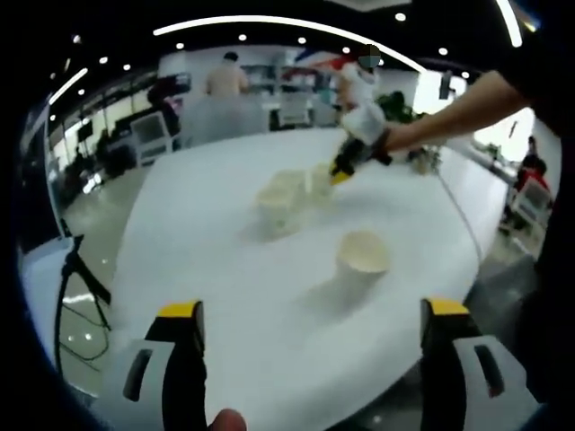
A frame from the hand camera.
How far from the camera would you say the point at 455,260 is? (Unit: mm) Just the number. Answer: 343
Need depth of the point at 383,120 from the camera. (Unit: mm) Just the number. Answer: 292
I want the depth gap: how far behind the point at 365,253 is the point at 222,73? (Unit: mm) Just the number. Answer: 1422
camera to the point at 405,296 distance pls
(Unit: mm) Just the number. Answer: 281
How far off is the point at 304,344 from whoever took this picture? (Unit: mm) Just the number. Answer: 221
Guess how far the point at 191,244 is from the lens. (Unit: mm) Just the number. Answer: 345
